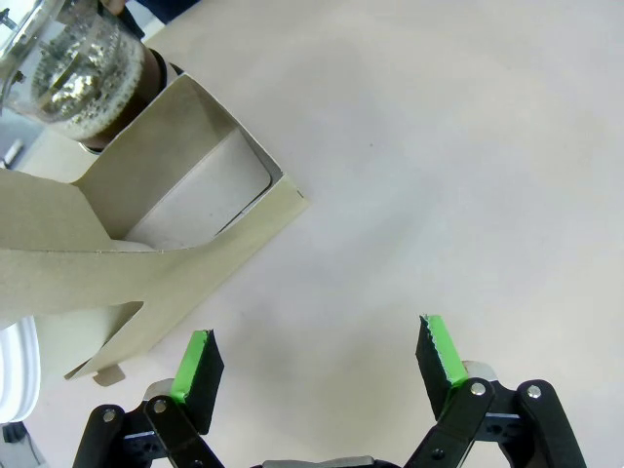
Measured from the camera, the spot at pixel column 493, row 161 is 9 in away.
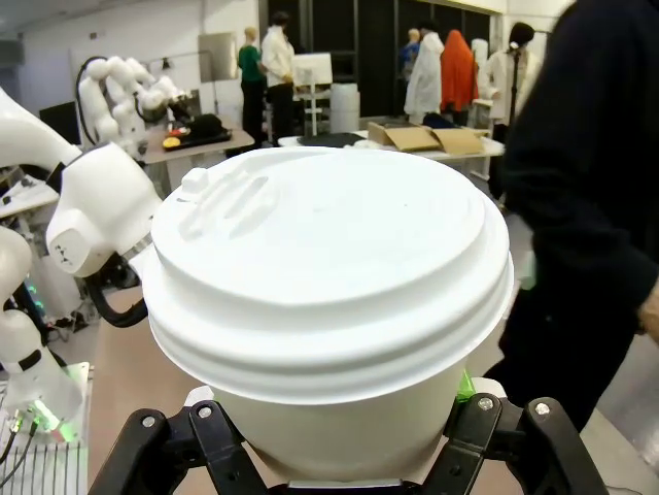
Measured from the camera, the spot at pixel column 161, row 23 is 175 in away.
